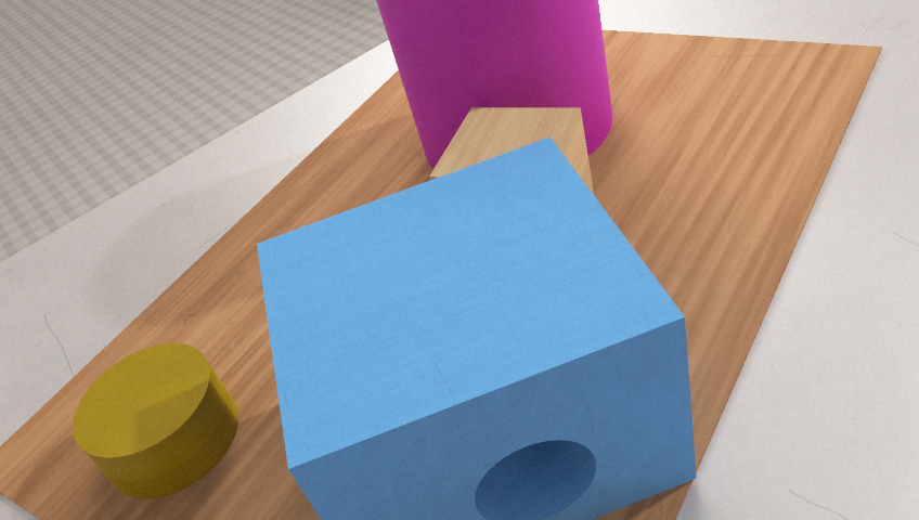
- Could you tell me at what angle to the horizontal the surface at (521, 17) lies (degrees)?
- 90 deg
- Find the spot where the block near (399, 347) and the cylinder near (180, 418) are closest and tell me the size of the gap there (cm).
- 3cm
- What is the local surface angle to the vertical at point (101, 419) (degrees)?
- 90 deg
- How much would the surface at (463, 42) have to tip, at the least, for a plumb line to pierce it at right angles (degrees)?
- 90 deg
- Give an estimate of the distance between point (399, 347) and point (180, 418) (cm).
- 9cm
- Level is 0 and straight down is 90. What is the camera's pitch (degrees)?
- 40 deg
